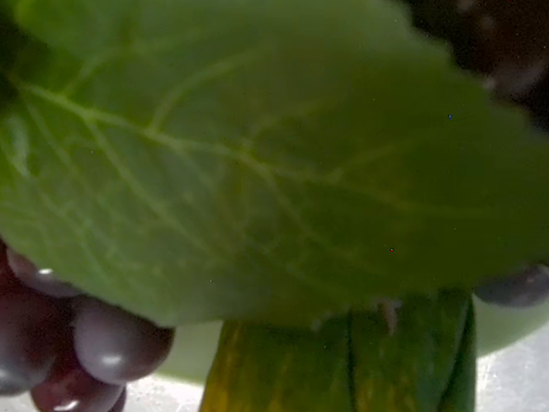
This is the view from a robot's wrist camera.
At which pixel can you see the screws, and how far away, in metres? No screws in view, so I can't say.
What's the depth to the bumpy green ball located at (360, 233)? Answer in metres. No bumpy green ball in view, so I can't say.
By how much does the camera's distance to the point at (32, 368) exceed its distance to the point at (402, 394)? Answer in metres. The point at (32, 368) is farther by 0.029 m.
